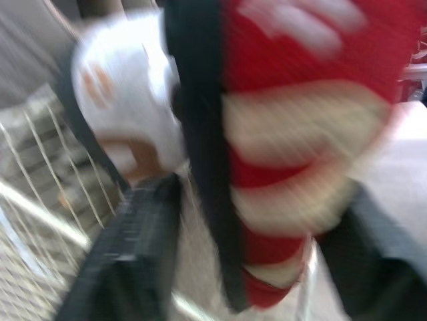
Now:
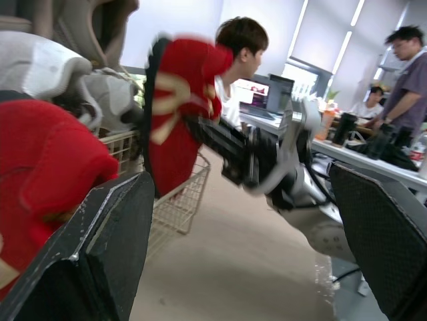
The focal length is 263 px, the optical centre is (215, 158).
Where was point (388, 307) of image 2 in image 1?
on the gripper
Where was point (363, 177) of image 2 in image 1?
on the gripper
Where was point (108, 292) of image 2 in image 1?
on the gripper
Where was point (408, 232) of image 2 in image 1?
on the gripper
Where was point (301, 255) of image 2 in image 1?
out of view
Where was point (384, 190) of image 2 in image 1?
on the gripper
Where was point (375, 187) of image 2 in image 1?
on the gripper
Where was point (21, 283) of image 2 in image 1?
on the gripper
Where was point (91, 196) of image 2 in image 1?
on the gripper
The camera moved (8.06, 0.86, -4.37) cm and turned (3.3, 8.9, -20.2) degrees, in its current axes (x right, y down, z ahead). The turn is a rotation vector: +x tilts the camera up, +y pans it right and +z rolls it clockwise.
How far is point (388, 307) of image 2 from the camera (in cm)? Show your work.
Match in image 1: it moves with the camera, so can't triangulate
Depth ≈ 6.7 cm
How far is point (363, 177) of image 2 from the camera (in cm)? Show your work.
Match in image 1: it moves with the camera, so can't triangulate
Depth ≈ 7.9 cm
